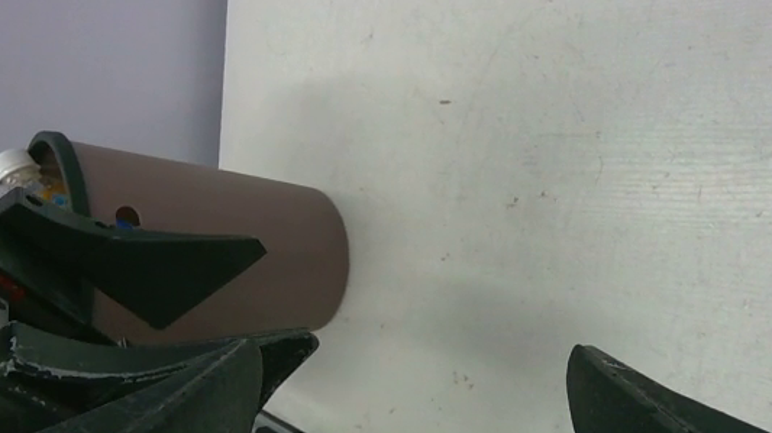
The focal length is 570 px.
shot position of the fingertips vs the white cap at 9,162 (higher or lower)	lower
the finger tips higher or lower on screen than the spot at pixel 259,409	higher
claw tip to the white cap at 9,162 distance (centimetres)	44.9
